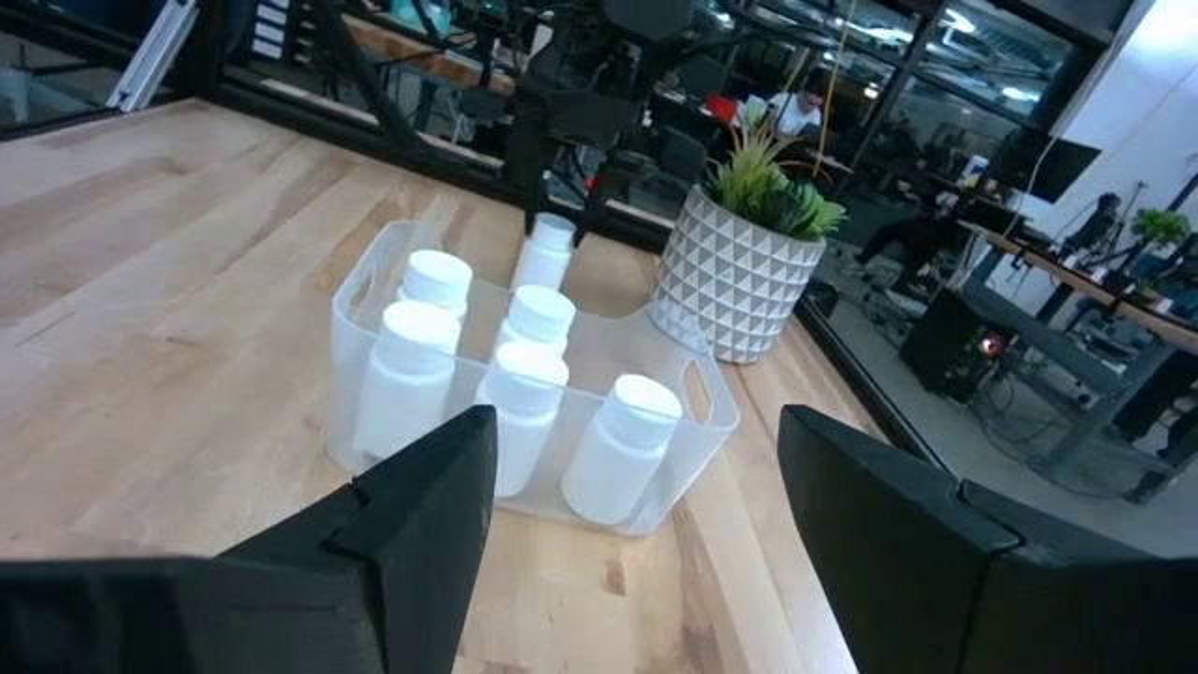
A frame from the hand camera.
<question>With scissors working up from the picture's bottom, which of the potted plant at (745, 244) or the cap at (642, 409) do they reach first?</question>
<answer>the cap</answer>
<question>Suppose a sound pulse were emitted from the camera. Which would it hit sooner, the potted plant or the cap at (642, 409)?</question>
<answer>the cap</answer>
